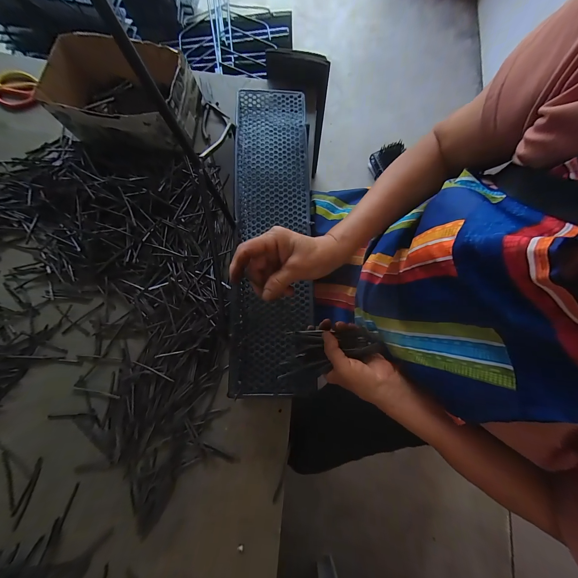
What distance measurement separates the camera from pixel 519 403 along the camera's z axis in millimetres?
191

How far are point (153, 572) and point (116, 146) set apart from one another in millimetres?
822

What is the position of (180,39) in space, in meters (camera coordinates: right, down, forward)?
(-0.542, -1.247, 1.234)

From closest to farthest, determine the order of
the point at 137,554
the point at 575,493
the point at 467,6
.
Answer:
the point at 575,493, the point at 137,554, the point at 467,6

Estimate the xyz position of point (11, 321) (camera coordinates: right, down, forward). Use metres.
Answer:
(-0.573, 0.068, 0.509)

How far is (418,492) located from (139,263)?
1.27 metres

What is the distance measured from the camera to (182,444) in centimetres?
45.6

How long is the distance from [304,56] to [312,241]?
559mm

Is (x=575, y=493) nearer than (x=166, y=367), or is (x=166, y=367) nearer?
(x=575, y=493)

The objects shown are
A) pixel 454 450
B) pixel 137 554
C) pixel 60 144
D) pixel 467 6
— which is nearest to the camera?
pixel 454 450

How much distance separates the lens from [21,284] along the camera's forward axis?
53.0 cm

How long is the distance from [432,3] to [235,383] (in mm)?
2178

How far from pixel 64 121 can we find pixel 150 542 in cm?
85.8

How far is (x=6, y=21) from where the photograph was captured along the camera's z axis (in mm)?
1080

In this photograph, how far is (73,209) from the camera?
0.53m

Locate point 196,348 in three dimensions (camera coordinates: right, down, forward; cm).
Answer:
(-17.7, 11.4, 47.0)

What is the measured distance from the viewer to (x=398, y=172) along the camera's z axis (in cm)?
31.0

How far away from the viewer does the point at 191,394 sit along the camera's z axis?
0.47 metres

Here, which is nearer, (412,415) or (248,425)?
(412,415)

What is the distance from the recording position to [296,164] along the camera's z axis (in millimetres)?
491

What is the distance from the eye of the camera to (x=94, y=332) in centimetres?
50.3

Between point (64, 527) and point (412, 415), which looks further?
point (64, 527)

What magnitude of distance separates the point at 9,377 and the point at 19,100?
688 mm
